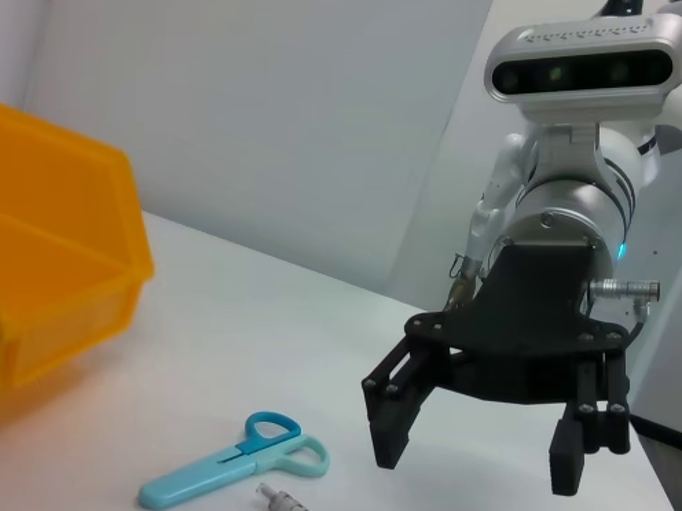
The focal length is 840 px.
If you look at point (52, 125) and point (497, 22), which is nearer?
point (52, 125)

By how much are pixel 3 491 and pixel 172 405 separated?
0.13 meters

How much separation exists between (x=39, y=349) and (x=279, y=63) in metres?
0.47

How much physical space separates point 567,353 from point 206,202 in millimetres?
560

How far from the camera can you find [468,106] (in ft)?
8.35

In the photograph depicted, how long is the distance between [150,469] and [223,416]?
0.08 meters

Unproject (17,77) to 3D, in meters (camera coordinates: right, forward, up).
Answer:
(-0.306, 0.801, 0.168)

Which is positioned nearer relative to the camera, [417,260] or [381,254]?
[381,254]

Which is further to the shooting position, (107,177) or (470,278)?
(470,278)

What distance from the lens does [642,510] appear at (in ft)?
1.79

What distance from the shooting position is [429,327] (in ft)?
1.19

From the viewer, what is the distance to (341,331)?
0.67 m

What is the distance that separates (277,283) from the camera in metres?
0.74

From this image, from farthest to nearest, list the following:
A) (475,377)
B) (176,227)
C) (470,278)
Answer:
(470,278) > (176,227) > (475,377)

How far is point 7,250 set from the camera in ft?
1.60

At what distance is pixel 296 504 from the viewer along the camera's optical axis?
0.40m

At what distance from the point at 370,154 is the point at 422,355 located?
1.565 ft

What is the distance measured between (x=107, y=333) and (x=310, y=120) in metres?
0.40

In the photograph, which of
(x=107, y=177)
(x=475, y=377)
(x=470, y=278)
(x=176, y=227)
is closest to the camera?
(x=475, y=377)

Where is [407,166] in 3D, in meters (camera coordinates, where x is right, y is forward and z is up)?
(0.064, 0.810, 0.085)

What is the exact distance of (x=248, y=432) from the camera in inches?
18.07

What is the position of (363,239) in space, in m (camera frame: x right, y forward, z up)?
(0.023, 0.830, 0.016)

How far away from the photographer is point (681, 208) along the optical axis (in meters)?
1.94
